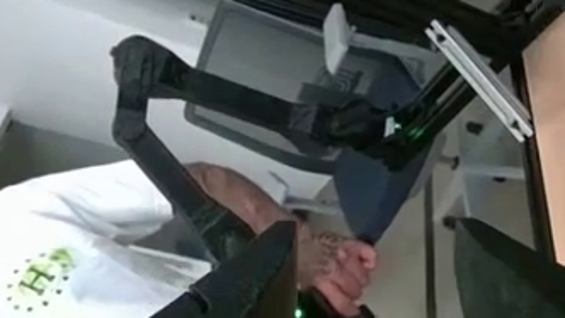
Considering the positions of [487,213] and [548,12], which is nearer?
[548,12]

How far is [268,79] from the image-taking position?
1.916 metres

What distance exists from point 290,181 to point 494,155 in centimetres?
72.5

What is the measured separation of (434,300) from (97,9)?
2220mm

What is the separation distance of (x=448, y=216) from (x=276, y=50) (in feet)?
3.056

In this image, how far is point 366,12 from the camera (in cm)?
57.3

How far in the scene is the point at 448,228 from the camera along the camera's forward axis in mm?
2116

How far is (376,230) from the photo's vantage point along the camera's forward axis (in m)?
1.679

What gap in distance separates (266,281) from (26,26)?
332.4 centimetres

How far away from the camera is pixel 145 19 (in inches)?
119.66

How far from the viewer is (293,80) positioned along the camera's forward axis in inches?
75.14

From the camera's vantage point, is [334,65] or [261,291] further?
[334,65]

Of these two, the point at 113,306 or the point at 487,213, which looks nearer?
the point at 113,306

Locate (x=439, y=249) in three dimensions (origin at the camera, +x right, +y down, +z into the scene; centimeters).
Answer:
(62.4, 35.5, 214.0)

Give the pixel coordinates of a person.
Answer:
(31,272)

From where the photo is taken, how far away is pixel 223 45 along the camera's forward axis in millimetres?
1888

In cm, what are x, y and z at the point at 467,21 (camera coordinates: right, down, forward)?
(19.4, -14.4, 56.1)

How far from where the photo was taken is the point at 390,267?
251.4 centimetres
